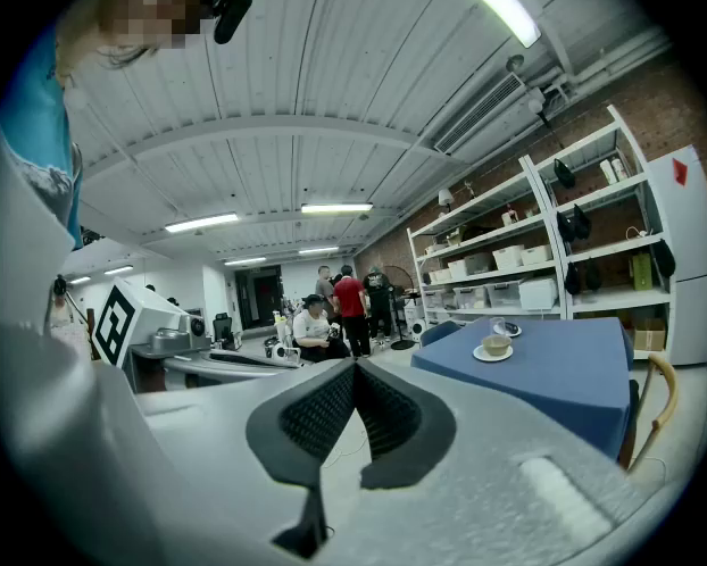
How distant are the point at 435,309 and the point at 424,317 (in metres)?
0.57

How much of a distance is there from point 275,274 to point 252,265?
76.0 centimetres

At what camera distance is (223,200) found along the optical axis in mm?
2160

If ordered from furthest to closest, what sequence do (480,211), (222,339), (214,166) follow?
(222,339) > (480,211) > (214,166)

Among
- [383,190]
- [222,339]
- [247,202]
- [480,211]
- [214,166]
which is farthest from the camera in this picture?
[222,339]

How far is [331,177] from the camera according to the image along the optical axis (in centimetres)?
232.7

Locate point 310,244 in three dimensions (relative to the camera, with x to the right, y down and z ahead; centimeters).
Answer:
(-129.2, -114.9, 506.8)

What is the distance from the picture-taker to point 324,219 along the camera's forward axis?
12.600ft

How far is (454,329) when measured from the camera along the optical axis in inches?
37.53

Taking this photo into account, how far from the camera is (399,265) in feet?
13.89

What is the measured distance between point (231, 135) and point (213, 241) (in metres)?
3.40

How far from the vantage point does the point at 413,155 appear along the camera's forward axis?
2.03m

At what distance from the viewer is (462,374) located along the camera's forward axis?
0.49 m

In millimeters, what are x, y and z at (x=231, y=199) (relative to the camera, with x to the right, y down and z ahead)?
(-1906, -1281, 2197)

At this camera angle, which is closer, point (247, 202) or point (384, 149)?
point (384, 149)

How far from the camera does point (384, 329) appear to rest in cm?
338.9

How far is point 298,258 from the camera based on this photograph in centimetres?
524.5

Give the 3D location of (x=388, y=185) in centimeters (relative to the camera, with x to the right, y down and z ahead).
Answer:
(61.8, -173.8, 279.6)

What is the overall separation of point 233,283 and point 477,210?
20.863 feet

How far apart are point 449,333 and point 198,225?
3.06 metres

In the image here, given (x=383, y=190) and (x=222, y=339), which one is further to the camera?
(x=222, y=339)

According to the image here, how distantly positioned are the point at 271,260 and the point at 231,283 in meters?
1.56
